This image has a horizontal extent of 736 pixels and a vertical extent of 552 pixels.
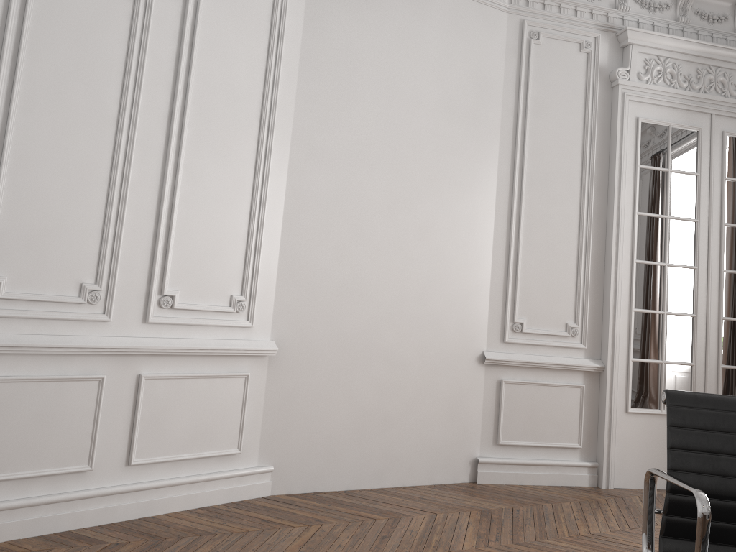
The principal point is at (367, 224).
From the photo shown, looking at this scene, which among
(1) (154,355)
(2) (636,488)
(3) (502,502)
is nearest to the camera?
(1) (154,355)

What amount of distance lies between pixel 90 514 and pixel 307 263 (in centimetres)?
159

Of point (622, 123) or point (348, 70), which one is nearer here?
point (348, 70)

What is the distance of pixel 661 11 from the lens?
4640mm

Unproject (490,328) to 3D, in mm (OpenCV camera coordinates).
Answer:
(800, 681, 4146)

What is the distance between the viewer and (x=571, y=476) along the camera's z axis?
13.5 feet

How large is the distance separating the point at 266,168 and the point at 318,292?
0.76m

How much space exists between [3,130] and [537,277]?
319 centimetres

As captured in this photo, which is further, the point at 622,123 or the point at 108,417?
the point at 622,123

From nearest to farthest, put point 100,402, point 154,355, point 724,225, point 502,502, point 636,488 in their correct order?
point 100,402 → point 154,355 → point 502,502 → point 636,488 → point 724,225

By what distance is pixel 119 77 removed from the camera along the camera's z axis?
2931mm

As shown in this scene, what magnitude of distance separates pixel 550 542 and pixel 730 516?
5.91ft

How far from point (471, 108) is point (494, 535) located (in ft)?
8.33

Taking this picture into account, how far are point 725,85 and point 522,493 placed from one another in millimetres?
3220

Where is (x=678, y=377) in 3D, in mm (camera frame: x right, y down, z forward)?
(2120, 1048, 4343)

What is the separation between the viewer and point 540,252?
168 inches

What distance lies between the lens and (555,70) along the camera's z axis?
175 inches

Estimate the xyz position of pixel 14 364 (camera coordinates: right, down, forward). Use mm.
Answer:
(-1446, 575, 2601)

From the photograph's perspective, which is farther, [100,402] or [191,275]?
[191,275]

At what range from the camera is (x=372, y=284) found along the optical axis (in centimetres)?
377

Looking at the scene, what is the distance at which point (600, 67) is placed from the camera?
451 cm

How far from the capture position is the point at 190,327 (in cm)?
314

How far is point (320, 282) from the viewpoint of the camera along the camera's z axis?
3.62 meters
